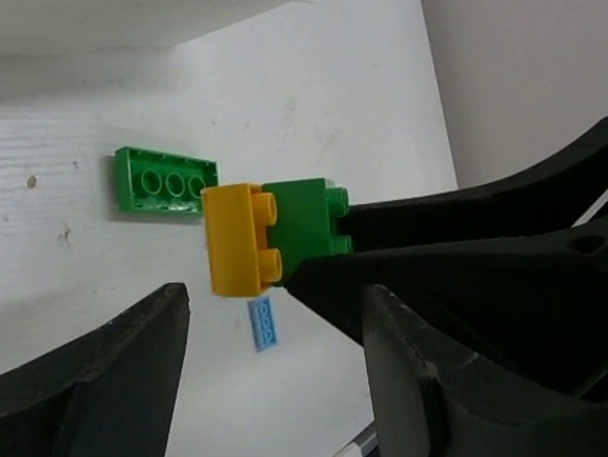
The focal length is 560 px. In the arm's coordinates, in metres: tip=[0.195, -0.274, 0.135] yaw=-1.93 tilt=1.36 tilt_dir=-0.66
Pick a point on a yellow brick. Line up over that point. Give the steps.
Yellow brick: at (239, 213)
Going straight down, the gripper lands at: (239, 302)
Gap right in the image ~ -0.006 m
Gap up in the image ~ 0.024 m
Image right, in the arm's axes = (cos(yaw), sin(yaw)) = (cos(-1.93), sin(-1.93)) = (-0.352, -0.936)
Image up, in the arm's axes = (-sin(yaw), cos(yaw)) = (0.936, -0.352)
Move = gap right * image right + gap up * image up = -0.006 * (-0.352, -0.936) + 0.024 * (0.936, -0.352) = (0.025, -0.003) m
New position = tip + move = (0.195, -0.274) + (0.025, -0.003) = (0.220, -0.277) m
Length of the move = sqrt(0.025**2 + (-0.003)**2) = 0.025 m
Lined up before moving (within 0.02 m)? 0.025 >= 0.02, so no
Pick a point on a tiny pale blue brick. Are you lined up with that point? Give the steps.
Tiny pale blue brick: at (261, 309)
Going straight down, the gripper lands at: (239, 302)
Gap right in the image ~ 0.148 m
Gap up in the image ~ 0.033 m
Image right, in the arm's axes = (cos(yaw), sin(yaw)) = (cos(-1.93), sin(-1.93)) = (-0.352, -0.936)
Image up, in the arm's axes = (-sin(yaw), cos(yaw)) = (0.936, -0.352)
Move = gap right * image right + gap up * image up = 0.148 * (-0.352, -0.936) + 0.033 * (0.936, -0.352) = (-0.021, -0.150) m
New position = tip + move = (0.195, -0.274) + (-0.021, -0.150) = (0.174, -0.424) m
Length of the move = sqrt((-0.021)**2 + (-0.150)**2) = 0.151 m
Lined up (within 0.02 m)? 0.151 >= 0.02, so no
